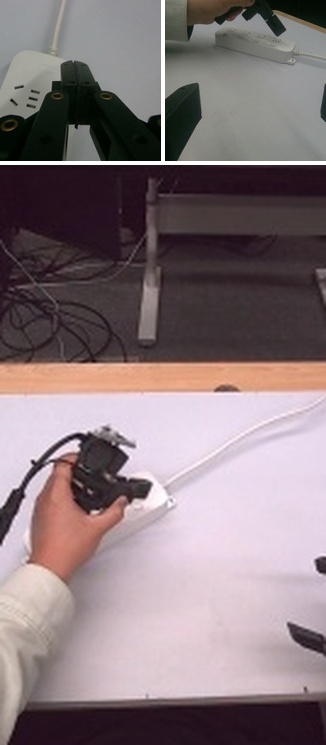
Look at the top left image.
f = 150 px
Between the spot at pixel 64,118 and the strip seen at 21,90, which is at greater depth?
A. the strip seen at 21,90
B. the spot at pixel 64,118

A

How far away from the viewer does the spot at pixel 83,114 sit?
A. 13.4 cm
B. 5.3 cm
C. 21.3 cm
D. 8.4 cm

D

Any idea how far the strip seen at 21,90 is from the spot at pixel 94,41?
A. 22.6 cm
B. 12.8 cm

B

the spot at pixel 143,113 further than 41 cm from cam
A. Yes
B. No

B

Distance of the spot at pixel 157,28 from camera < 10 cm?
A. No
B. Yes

A

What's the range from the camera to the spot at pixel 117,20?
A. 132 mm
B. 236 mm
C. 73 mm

B

